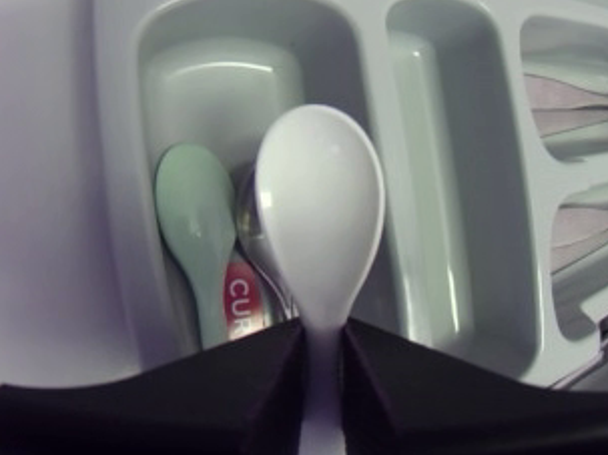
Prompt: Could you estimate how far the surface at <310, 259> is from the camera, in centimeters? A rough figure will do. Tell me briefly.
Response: From the lens, the surface at <310, 259> is about 10 cm away.

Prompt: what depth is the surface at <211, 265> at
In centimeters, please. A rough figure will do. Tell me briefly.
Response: The surface at <211, 265> is at a depth of 13 cm.

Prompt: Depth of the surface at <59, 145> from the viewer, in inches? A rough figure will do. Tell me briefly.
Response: The surface at <59, 145> appears at a camera distance of 5 in.

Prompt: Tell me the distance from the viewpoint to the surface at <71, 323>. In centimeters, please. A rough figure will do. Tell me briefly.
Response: Measured from the camera, the surface at <71, 323> is 12 cm away.

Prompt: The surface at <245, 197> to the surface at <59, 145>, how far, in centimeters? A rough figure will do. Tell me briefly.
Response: Taking depth into account, the surface at <245, 197> and the surface at <59, 145> are 6 cm apart.

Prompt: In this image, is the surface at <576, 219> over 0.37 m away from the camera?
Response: nope

